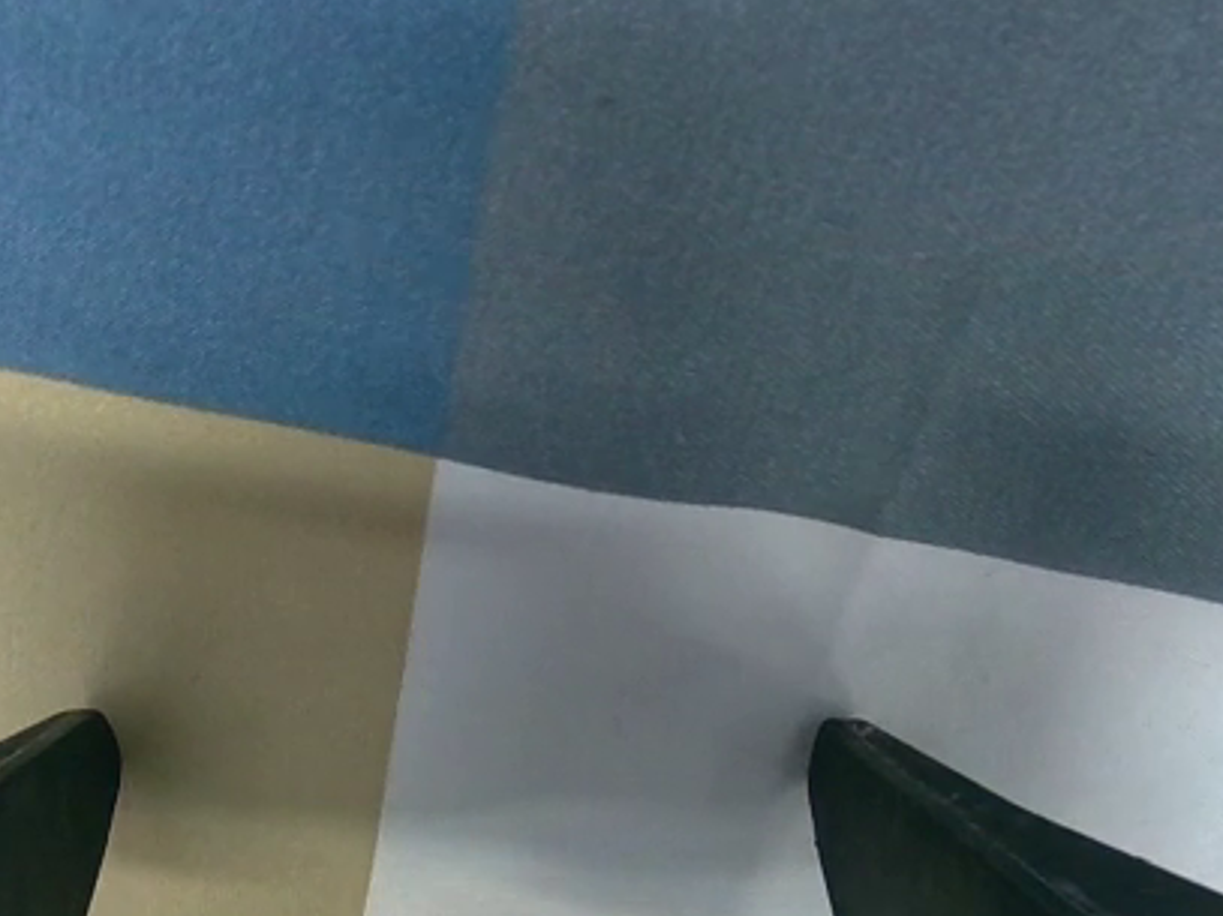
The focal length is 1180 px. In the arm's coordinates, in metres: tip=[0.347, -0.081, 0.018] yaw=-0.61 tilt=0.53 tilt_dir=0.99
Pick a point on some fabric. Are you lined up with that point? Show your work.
Fabric: at (473, 349)
Where the gripper would land: (462, 741)
Error right in the picture ≈ 0.002 m
Error up in the picture ≈ 0.050 m
Picture right, in the arm's axes = (cos(yaw), sin(yaw)) = (cos(-0.61), sin(-0.61)) = (0.820, -0.573)
Picture up, in the arm's axes = (-sin(yaw), cos(yaw)) = (0.573, 0.820)
Move = error right × picture right + error up × picture up = 0.002 × (0.820, -0.573) + 0.050 × (0.573, 0.820) = (0.030, 0.040) m
Goal = tip + move = (0.347, -0.081) + (0.030, 0.040) = (0.377, -0.041) m
Distance to move = √(0.030² + 0.040²) = 0.050 m
Lined up (within 0.02 m)? 0.050 ≥ 0.02, so no
